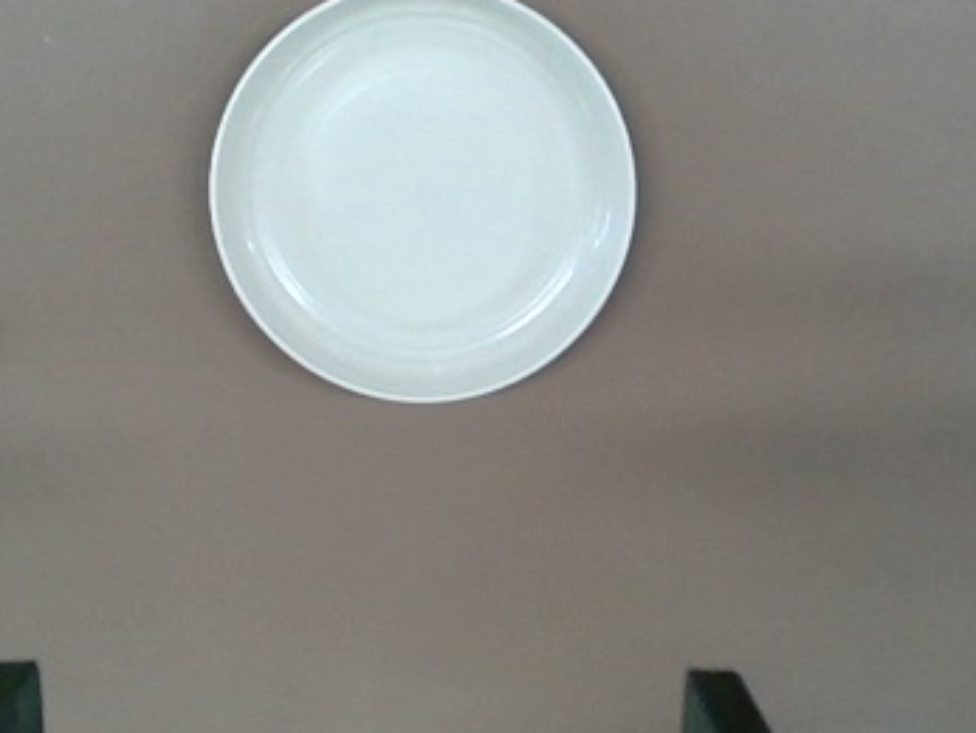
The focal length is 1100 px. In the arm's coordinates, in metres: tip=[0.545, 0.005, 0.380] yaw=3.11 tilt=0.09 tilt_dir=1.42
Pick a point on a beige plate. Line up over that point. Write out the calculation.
Beige plate: at (424, 187)
Going straight down, the gripper lands at: (422, 261)
Error right in the image ≈ 0.002 m
Error up in the image ≈ 0.036 m
Image right, in the arm's axes = (cos(yaw), sin(yaw)) = (cos(3.11), sin(3.11)) = (-1.000, 0.032)
Image up, in the arm's axes = (-sin(yaw), cos(yaw)) = (-0.032, -1.000)
Move = error right * image right + error up * image up = 0.002 * (-1.000, 0.032) + 0.036 * (-0.032, -1.000) = (-0.003, -0.036) m
Goal = tip + move = (0.545, 0.005) + (-0.003, -0.036) = (0.542, -0.031) m
Distance to move = sqrt((-0.003)^2 + (-0.036)^2) = 0.036 m
Already lined up (within 0.02 m)? 0.036 >= 0.02, so no
